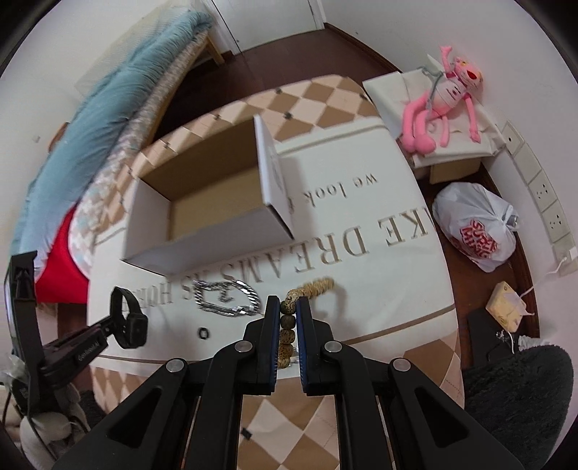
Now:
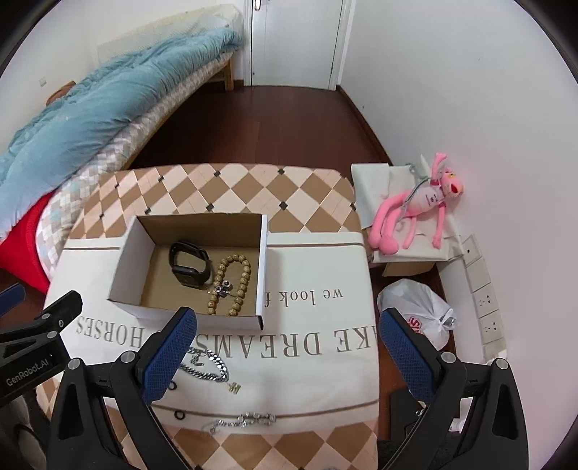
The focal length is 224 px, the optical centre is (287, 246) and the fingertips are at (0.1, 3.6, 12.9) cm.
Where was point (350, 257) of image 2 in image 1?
[375, 140]
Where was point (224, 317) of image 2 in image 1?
[234, 221]
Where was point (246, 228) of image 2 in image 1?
[245, 140]
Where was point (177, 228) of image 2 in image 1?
[180, 171]
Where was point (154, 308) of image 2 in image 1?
[168, 244]
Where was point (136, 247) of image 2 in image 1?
[146, 205]
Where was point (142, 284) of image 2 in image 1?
[162, 239]
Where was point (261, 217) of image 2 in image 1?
[254, 119]
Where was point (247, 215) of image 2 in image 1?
[242, 125]
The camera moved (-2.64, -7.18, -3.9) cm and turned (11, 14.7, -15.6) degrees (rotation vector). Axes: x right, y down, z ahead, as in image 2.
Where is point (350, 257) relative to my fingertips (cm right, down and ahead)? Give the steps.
In image 1: (375, 140)
Lens distortion: too large to triangulate
Estimated depth ≈ 31.6 cm
Right of the camera ≈ 9.3 cm
Down from the camera ≈ 1.6 cm
Offset = (right, down, depth) − fingertips = (9.3, 1.6, 31.6) − (0.1, 3.6, 12.9) = (9.2, -2.0, 18.7) cm
Would the fingertips close on that exact spot? no
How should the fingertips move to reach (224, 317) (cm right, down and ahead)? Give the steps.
In image 1: (234, 221)
Lens distortion: too large to triangulate
Estimated depth ≈ 19.6 cm
Right of the camera ≈ -5.9 cm
Down from the camera ≈ 6.7 cm
Offset = (right, down, depth) − fingertips = (-5.9, 6.7, 19.6) − (0.1, 3.6, 12.9) = (-6.0, 3.1, 6.7) cm
Would the fingertips close on that exact spot? no
